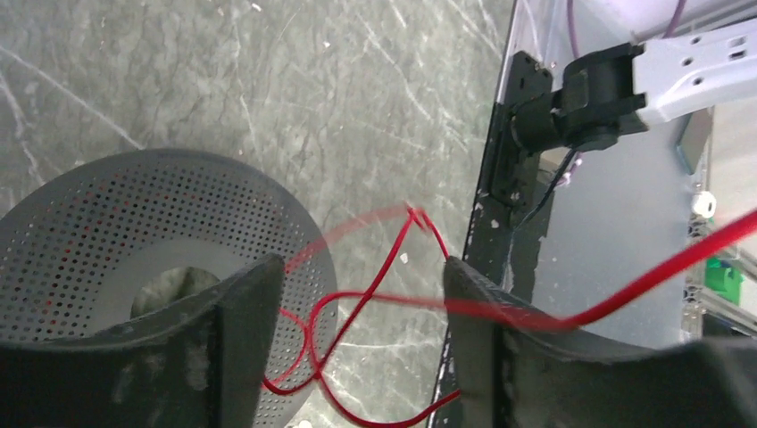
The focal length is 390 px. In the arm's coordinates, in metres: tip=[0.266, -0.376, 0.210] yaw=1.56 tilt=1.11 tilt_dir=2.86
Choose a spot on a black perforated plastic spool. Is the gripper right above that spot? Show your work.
Black perforated plastic spool: at (151, 211)
Spot straight below the gripper: (258, 267)
Error right in the image ≈ -0.077 m
Error up in the image ≈ 0.029 m
Image right, in the arm's axes = (cos(yaw), sin(yaw)) = (cos(1.56), sin(1.56)) = (0.011, 1.000)
Image up, in the arm's axes = (-sin(yaw), cos(yaw)) = (-1.000, 0.011)
Move = error right × image right + error up × image up = -0.077 × (0.011, 1.000) + 0.029 × (-1.000, 0.011) = (-0.030, -0.077) m
Goal = tip + move = (0.266, -0.376) + (-0.030, -0.077) = (0.236, -0.453) m
Length of the move = √((-0.030)² + (-0.077)²) = 0.083 m
Lined up (within 0.02 m)? 0.083 ≥ 0.02, so no
